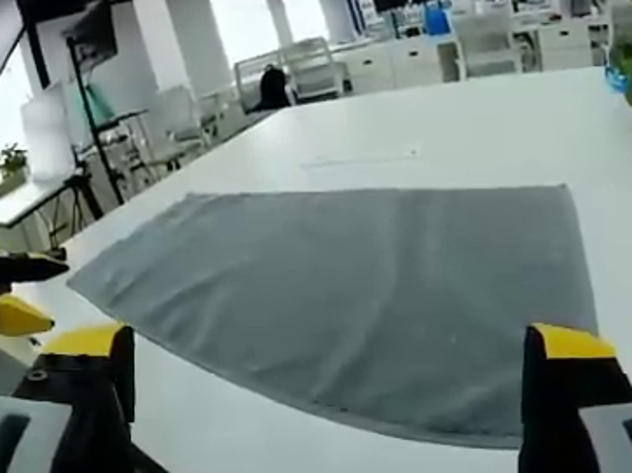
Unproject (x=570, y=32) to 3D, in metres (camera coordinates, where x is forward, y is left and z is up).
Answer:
(1.838, -1.806, 1.326)

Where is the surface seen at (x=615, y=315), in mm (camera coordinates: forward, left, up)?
(223, -238, -78)

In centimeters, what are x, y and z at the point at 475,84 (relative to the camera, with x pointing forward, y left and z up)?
(93.7, -46.9, 42.4)

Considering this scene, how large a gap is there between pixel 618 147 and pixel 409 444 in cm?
51.3

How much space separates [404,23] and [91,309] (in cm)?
622.2

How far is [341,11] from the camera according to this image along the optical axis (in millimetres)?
5349

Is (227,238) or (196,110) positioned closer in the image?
(227,238)

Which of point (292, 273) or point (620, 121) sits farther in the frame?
point (620, 121)

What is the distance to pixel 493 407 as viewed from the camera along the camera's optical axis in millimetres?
213

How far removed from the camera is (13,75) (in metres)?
3.16

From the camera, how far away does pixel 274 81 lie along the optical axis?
113.28 inches

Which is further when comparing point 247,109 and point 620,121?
point 247,109

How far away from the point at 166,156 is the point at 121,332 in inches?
133.62

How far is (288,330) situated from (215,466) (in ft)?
0.49

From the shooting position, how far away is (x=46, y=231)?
1.91 meters

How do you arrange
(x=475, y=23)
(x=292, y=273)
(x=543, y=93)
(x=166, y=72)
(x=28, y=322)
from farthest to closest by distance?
(x=166, y=72), (x=475, y=23), (x=543, y=93), (x=292, y=273), (x=28, y=322)

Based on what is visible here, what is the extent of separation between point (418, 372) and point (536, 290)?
0.419 ft

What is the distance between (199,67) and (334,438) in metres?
4.77

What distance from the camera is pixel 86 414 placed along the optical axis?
0.213 feet

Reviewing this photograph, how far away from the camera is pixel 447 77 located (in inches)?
101.07

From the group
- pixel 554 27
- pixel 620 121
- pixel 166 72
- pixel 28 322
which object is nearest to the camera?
pixel 28 322

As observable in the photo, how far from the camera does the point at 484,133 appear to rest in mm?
611

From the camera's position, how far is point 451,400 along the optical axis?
231 mm
